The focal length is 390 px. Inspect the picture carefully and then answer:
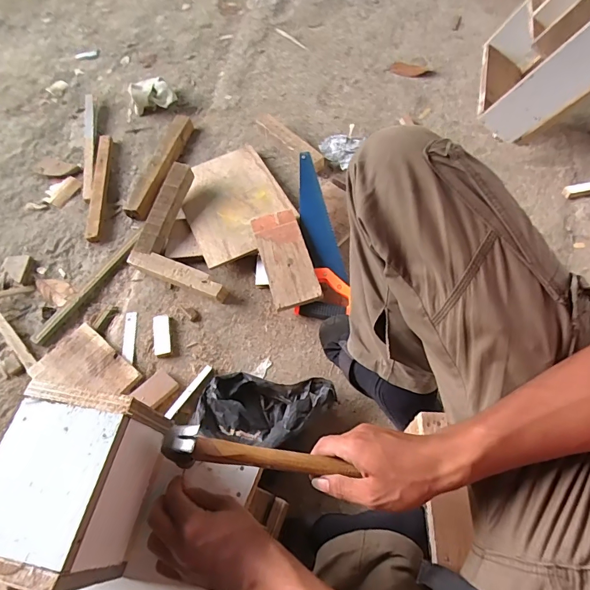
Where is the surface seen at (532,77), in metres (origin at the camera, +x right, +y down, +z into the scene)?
(0.490, -0.448, 0.810)

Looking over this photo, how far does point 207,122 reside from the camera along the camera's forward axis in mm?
1143

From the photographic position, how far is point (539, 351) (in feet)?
1.21

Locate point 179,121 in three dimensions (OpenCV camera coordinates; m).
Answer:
(-0.319, -0.478, 1.087)

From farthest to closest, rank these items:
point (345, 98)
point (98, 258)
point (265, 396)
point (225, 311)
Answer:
point (345, 98), point (98, 258), point (225, 311), point (265, 396)

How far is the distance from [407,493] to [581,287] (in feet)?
0.81

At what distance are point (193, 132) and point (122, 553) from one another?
41.18 inches

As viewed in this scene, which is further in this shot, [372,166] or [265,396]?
[265,396]

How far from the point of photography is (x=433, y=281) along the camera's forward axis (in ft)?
1.31

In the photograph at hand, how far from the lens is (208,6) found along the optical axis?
4.772 feet

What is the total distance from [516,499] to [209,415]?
481 millimetres

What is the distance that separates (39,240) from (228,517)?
35.40 inches

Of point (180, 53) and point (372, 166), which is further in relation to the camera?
point (180, 53)

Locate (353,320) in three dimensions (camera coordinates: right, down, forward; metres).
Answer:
(0.090, 0.039, 0.611)

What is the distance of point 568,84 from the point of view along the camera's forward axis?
81.5 centimetres

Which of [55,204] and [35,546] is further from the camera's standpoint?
[55,204]

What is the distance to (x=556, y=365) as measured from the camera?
356 millimetres

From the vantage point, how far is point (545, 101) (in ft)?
2.78

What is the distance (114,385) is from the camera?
752mm

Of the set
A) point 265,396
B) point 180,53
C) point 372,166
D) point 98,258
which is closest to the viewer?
point 372,166

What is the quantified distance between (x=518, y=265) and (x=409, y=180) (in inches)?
5.10

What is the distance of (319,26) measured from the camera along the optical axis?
1.36 meters

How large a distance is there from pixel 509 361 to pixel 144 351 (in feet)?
2.22
